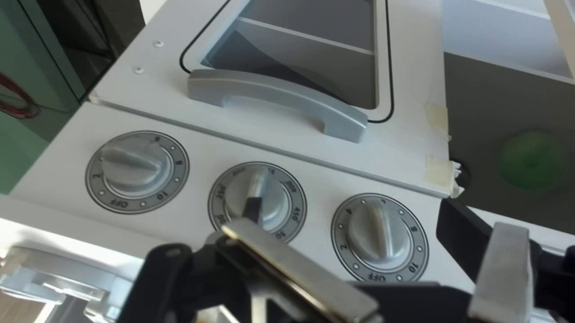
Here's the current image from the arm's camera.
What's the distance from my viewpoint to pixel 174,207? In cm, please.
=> approx. 18.9 cm
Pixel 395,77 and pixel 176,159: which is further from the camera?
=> pixel 395,77
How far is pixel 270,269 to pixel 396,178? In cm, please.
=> approx. 14.9 cm
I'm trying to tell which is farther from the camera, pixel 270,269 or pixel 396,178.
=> pixel 396,178
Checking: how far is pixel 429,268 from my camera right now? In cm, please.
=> approx. 18.8 cm
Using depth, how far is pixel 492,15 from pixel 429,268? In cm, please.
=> approx. 34.5 cm
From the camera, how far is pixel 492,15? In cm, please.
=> approx. 38.6 cm
